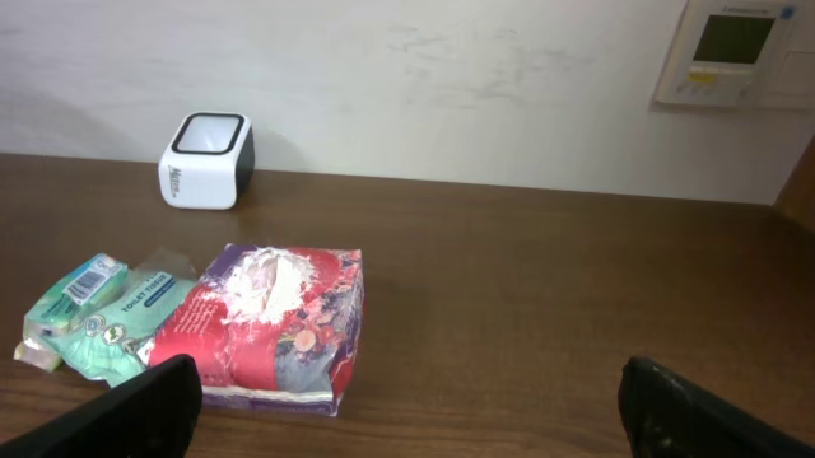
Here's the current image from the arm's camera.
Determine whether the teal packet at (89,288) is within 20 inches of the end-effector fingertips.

yes

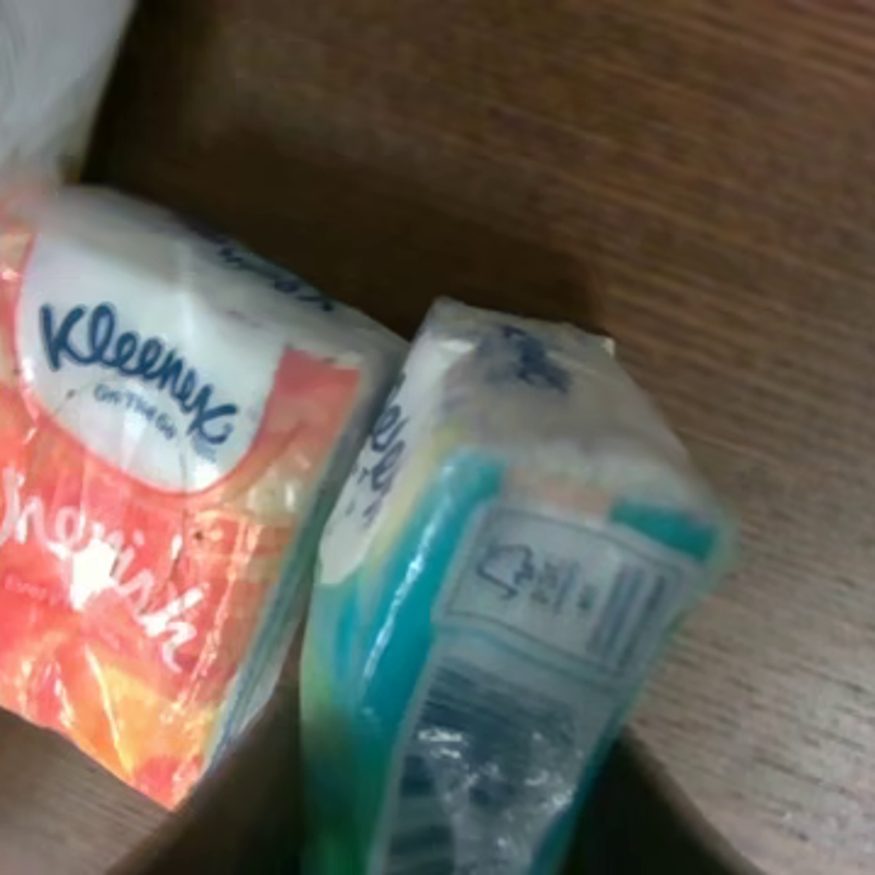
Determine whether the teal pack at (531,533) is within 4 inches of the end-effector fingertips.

yes

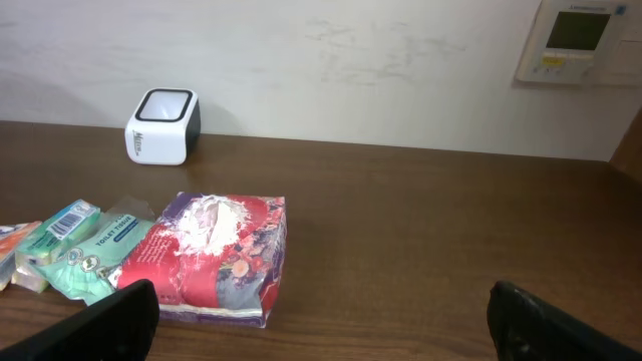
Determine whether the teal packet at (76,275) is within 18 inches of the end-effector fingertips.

yes

